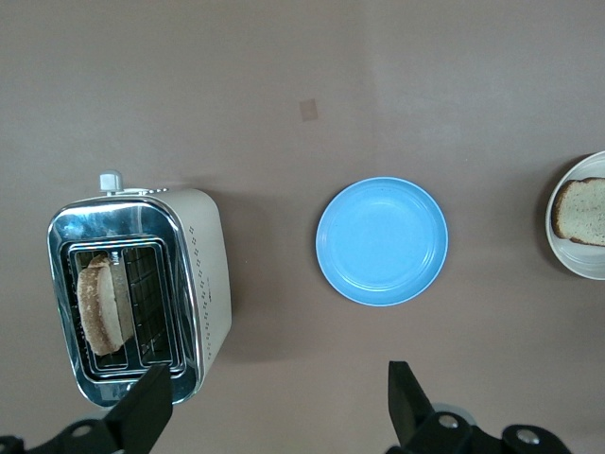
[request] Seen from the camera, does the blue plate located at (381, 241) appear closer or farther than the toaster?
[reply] farther
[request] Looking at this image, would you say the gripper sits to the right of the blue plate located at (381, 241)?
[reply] no
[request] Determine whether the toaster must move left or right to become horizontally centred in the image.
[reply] right
